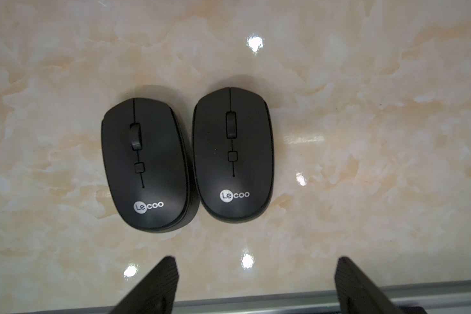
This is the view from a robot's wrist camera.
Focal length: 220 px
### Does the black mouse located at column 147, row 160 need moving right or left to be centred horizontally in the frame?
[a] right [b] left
a

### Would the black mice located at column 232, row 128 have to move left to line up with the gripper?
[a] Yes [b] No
b

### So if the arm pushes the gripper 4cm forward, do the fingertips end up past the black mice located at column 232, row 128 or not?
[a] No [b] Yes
a

